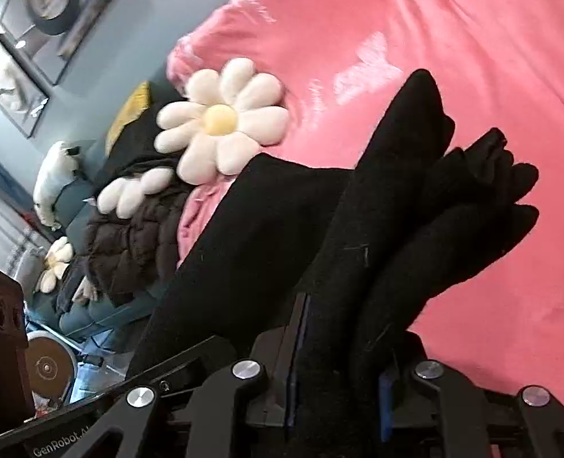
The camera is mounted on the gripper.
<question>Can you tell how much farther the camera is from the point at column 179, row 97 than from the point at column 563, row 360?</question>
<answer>~1.19 meters</answer>
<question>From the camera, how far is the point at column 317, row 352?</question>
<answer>~0.09 meters</answer>
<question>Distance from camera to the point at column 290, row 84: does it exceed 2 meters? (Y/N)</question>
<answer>N</answer>
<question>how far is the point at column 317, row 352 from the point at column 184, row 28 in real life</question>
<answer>~1.63 meters</answer>
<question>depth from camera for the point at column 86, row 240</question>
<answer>~1.25 meters</answer>
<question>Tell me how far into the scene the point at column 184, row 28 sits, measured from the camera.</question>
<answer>~1.35 meters</answer>
